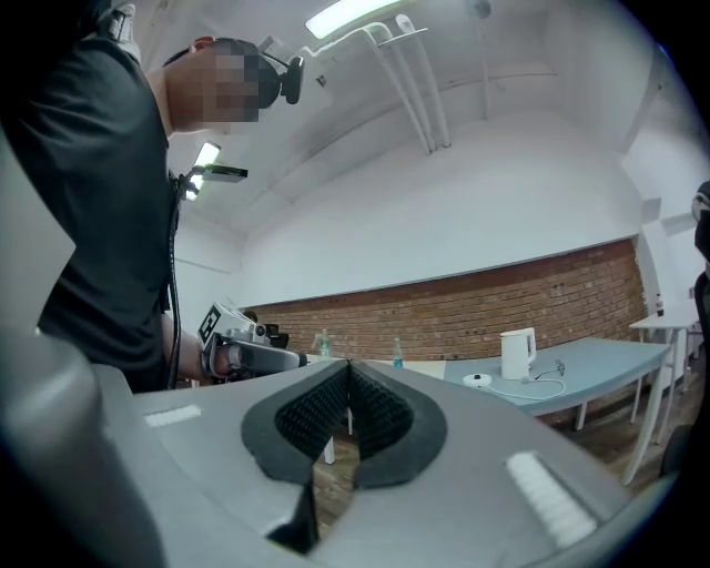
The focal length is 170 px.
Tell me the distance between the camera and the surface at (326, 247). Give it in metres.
1.91 metres

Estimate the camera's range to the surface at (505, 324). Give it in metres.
0.97 metres

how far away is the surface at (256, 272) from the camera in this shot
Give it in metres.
2.70 metres

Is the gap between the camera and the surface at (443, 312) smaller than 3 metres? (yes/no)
Yes

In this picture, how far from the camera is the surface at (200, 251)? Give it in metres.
2.51 metres

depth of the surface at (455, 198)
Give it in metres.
1.23 metres

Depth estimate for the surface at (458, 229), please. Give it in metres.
1.18 metres

